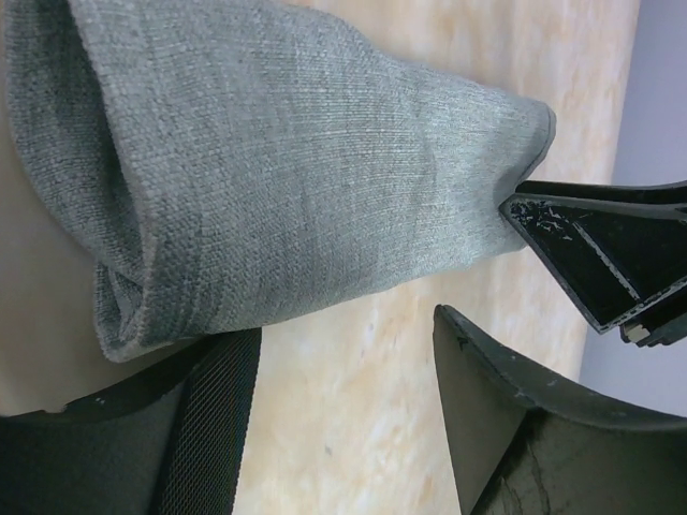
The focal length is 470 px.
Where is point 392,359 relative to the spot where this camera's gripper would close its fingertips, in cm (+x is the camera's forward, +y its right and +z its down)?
(8.0, 2.3, 3.1)

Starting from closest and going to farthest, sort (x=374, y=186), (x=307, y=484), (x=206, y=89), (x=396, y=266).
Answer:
(x=206, y=89)
(x=374, y=186)
(x=396, y=266)
(x=307, y=484)

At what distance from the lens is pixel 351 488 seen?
0.730 feet

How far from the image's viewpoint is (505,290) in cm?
33.8

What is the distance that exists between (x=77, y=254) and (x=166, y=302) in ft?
0.099

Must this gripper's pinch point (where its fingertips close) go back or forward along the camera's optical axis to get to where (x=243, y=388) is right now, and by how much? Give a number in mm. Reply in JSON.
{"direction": "back", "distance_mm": 27}

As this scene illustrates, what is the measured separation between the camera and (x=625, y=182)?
0.602 metres

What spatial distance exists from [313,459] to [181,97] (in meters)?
0.156

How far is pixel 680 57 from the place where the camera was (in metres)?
0.543

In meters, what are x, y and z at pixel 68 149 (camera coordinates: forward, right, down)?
(0.093, -0.055, -0.022)

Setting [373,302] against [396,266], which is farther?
[373,302]

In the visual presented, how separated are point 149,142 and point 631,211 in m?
0.209

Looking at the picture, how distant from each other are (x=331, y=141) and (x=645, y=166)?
60.6 centimetres

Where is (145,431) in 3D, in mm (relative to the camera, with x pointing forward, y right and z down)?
(64, -28, 24)

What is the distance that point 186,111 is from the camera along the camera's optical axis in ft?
0.306

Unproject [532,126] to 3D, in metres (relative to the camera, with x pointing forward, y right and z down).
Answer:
(0.238, 0.098, -0.068)

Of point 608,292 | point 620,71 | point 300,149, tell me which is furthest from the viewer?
point 620,71

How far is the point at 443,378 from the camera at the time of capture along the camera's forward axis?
128 mm

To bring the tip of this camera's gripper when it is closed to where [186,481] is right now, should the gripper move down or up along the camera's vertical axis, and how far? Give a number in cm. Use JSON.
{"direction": "down", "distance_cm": 1.9}

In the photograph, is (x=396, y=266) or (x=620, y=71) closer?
(x=396, y=266)

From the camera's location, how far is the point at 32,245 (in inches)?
3.97

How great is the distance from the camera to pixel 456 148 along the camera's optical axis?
19.0 centimetres

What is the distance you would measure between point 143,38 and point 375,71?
71mm

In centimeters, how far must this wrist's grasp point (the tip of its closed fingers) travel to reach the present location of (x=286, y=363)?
3.6

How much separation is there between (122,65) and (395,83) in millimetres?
87

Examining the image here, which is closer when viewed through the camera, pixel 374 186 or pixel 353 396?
pixel 374 186

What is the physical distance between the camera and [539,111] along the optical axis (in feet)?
0.802
